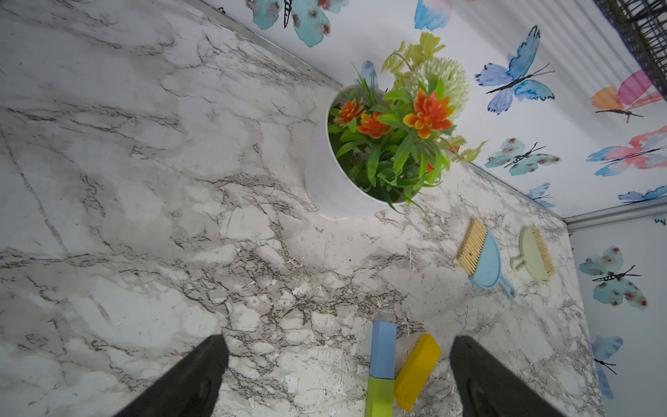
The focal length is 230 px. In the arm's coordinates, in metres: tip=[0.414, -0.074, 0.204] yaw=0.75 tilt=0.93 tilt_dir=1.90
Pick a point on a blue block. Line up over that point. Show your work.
Blue block: pixel (383, 345)
Where the gripper would land: (253, 319)
Gap right in the image ≈ 0.162 m
Gap up in the image ≈ -0.032 m
Image right, in the arm's axes = (cos(yaw), sin(yaw)) = (cos(0.75), sin(0.75)) = (0.732, 0.682)
Image up, in the arm's axes = (-sin(yaw), cos(yaw)) = (-0.682, 0.732)
Move = gap right * image right + gap up * image up = 0.162 * (0.732, 0.682) + (-0.032) * (-0.682, 0.732) = (0.140, 0.087) m
New position = tip + move = (0.414, -0.074) + (0.140, 0.087) = (0.554, 0.013) m
Length of the move = sqrt(0.140^2 + 0.087^2) = 0.165 m
Lined up before the move (within 0.02 m)? 0.165 >= 0.02, so no
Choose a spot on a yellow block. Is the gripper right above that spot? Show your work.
Yellow block: pixel (413, 375)
Where the gripper would land: (253, 319)
Gap right in the image ≈ 0.210 m
Gap up in the image ≈ -0.070 m
Image right, in the arm's axes = (cos(yaw), sin(yaw)) = (cos(0.75), sin(0.75)) = (0.732, 0.682)
Image up, in the arm's axes = (-sin(yaw), cos(yaw)) = (-0.682, 0.732)
Move = gap right * image right + gap up * image up = 0.210 * (0.732, 0.682) + (-0.070) * (-0.682, 0.732) = (0.201, 0.092) m
New position = tip + move = (0.414, -0.074) + (0.201, 0.092) = (0.615, 0.018) m
Length of the move = sqrt(0.201^2 + 0.092^2) = 0.221 m
Lined up (within 0.02 m)? 0.221 >= 0.02, so no
